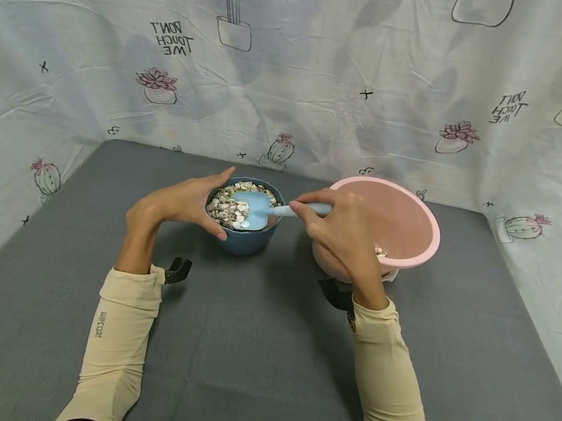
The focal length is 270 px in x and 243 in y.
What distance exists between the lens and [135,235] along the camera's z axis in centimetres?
34.5

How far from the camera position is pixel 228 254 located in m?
0.536

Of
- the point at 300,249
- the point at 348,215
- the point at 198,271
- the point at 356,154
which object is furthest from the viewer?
the point at 356,154

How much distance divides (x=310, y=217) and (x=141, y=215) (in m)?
0.220

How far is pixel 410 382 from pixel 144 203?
1.391 ft

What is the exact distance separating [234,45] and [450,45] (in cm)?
35.3

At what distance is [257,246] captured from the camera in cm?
53.6

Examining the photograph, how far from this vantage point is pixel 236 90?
55.1 cm

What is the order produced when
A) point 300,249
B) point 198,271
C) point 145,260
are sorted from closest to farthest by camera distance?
1. point 145,260
2. point 198,271
3. point 300,249

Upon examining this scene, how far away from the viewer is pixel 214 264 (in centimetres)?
51.5

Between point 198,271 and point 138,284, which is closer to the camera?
point 138,284

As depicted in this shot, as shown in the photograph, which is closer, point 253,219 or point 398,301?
point 253,219

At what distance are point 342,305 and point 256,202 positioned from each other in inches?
8.37

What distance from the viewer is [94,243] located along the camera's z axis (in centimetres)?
48.9

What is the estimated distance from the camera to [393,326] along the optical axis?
324 mm

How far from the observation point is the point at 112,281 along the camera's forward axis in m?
0.340

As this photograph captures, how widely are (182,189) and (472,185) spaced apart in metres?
0.658

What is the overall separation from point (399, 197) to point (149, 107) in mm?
562

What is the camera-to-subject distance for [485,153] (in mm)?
577

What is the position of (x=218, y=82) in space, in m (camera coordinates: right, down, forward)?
(-0.125, -0.284, 0.541)

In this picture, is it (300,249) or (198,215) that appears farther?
(300,249)

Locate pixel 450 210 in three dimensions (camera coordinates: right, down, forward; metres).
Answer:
(0.446, -0.001, 0.738)

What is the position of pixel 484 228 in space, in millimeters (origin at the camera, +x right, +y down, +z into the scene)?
(509, 50, 707)
